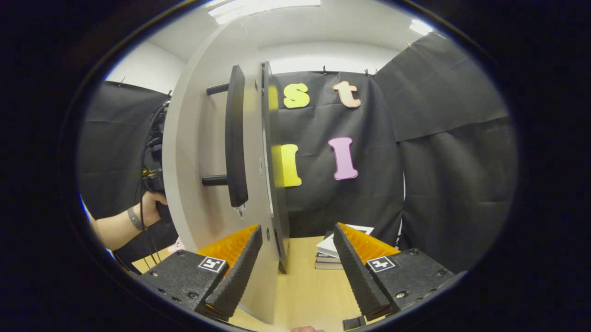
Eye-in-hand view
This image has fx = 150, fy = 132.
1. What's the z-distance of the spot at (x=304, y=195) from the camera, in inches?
The distance from the camera to the spot at (x=304, y=195) is 34.4 inches.
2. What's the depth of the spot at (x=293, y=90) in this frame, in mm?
The estimated depth of the spot at (x=293, y=90) from the camera is 901 millimeters.
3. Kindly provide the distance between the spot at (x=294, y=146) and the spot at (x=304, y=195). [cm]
The vector from the spot at (x=294, y=146) to the spot at (x=304, y=195) has a length of 33.7 centimeters.
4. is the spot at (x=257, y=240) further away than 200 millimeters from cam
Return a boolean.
False
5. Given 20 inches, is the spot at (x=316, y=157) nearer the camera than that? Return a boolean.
False
